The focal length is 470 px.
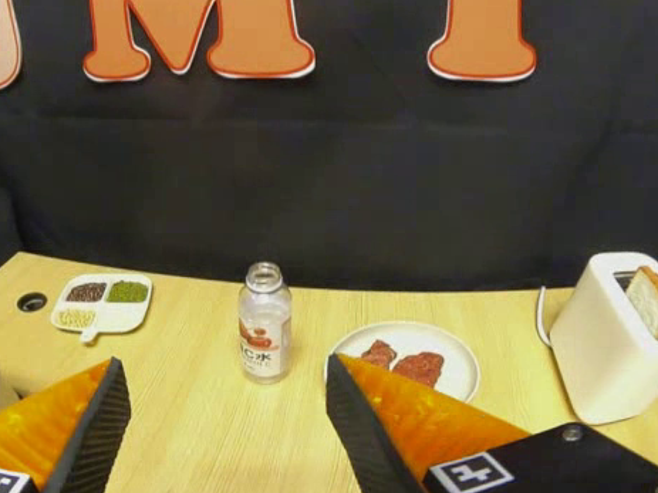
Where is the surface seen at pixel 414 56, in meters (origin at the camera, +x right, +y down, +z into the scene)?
(0.129, -0.284, 0.571)

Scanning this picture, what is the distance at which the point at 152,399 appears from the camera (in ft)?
1.749

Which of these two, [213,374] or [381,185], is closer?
[213,374]

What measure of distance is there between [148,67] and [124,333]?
465 millimetres

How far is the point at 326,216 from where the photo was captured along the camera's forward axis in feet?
2.396

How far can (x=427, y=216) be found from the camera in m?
0.721

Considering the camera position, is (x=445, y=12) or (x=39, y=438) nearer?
(x=39, y=438)

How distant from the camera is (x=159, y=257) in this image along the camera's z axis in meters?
0.807

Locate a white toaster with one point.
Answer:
(617, 345)

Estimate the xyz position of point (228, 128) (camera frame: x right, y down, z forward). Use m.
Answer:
(-0.148, -0.198, 0.646)

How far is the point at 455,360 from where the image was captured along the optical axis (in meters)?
0.603

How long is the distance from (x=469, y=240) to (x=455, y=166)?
0.151 m

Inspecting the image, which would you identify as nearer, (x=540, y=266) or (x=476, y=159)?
(x=476, y=159)

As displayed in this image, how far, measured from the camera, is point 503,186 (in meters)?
0.684

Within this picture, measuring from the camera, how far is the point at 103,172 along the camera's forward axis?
2.309 feet

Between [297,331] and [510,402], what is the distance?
1.094ft

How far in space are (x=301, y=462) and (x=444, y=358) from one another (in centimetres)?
24.6

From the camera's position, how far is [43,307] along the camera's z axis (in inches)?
26.22
